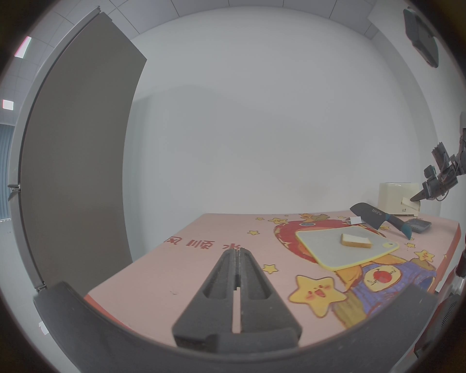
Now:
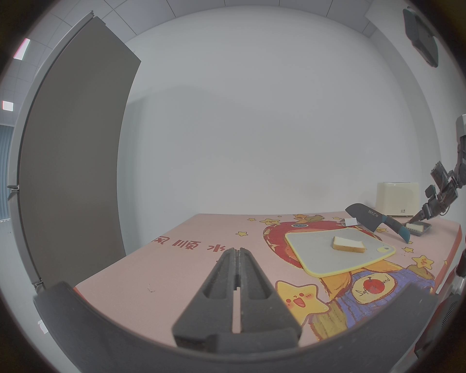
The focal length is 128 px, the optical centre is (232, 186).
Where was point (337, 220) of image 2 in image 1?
[342, 218]
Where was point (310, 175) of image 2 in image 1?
[315, 176]
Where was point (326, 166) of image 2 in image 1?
[330, 167]
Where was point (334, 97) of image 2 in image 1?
[338, 99]
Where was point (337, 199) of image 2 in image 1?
[340, 198]
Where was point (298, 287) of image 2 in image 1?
[316, 280]
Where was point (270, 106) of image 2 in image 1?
[276, 107]
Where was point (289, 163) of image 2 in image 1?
[295, 163]
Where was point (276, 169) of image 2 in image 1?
[282, 169]
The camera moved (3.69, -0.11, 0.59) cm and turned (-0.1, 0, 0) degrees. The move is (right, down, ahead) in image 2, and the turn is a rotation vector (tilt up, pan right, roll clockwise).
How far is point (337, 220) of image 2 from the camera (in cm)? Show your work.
Match in image 1: (342, 218)
Lens distortion: too large to triangulate
Estimated depth ≈ 43.6 cm
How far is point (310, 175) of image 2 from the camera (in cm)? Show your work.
Match in image 1: (315, 176)
Lens distortion: too large to triangulate
Estimated depth ≈ 59.0 cm
